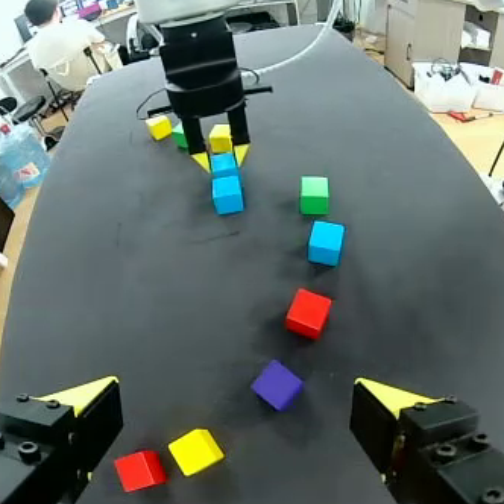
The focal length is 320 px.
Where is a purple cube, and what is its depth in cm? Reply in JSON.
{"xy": [275, 384], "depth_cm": 23.6}
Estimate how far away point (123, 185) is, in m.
0.44
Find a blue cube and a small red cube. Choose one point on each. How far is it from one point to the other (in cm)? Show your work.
Blue cube: at (327, 237), depth ≈ 29.7 cm
Small red cube: at (308, 308), depth ≈ 26.4 cm
Offset across the image ≈ 6.9 cm
Depth offset = 29.7 − 26.4 = 3.3 cm
Total distance = √(offset across the image² + depth offset²) = √(6.9² + 3.3²) = 7.6 cm
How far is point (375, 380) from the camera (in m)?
0.25
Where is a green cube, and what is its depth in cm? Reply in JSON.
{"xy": [313, 184], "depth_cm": 33.3}
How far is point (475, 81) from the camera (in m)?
1.36
